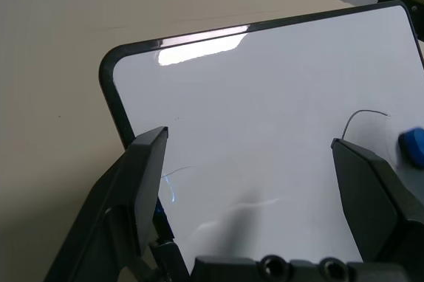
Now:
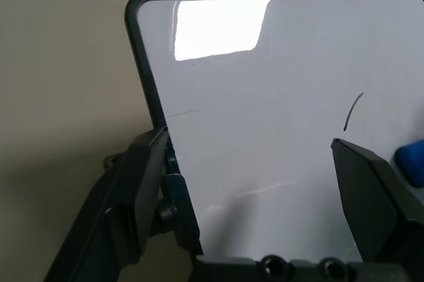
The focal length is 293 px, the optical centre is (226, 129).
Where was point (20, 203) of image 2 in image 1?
[7, 262]
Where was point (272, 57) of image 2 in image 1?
[258, 94]
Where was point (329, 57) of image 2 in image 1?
[316, 83]
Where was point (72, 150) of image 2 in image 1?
[60, 196]
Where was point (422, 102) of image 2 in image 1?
[412, 111]
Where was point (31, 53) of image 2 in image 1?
[7, 92]
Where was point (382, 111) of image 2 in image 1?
[373, 129]
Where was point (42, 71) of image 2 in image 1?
[20, 111]
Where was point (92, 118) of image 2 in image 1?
[78, 157]
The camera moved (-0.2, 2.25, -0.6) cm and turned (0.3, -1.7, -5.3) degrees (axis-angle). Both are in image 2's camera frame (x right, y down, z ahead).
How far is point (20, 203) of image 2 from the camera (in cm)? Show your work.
Same point in image 1: (7, 262)
Lens distortion: small
Corrected for the turn = (7, 262) rotated by (-0.3, 1.7, 5.3) degrees = (9, 241)
Disparity in y = 241 - 203 = 38 px
Pixels from centre = 241 - 129 = 112 px
Depth = (focal length · move down - pixels from centre · move ahead) / disparity = (293 · 2.25 - 112 · (-0.6)) / 38 = (659.25 - (-67.2)) / 38 = 726.45 / 38 = 19.1 cm
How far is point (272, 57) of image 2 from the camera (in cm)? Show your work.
Same point in image 1: (258, 94)
Lens distortion: small
Corrected for the turn = (258, 94) rotated by (-0.3, 1.7, 5.3) degrees = (270, 99)
Disparity in y = 99 - 57 = 42 px
Pixels from centre = 99 - 129 = -30 px
Depth = (focal length · move down - pixels from centre · move ahead) / disparity = (293 · 2.25 - (-30) · (-0.6)) / 42 = (659.25 - 18) / 42 = 641.25 / 42 = 15.3 cm
